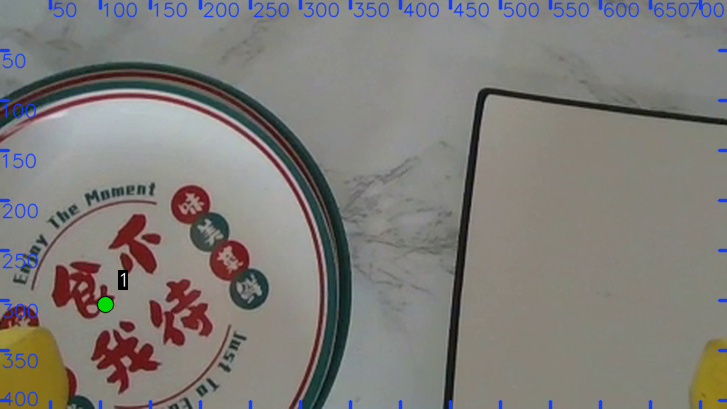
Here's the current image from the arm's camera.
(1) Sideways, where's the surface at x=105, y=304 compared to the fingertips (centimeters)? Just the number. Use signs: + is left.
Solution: +11
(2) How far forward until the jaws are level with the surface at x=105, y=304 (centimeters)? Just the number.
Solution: 13
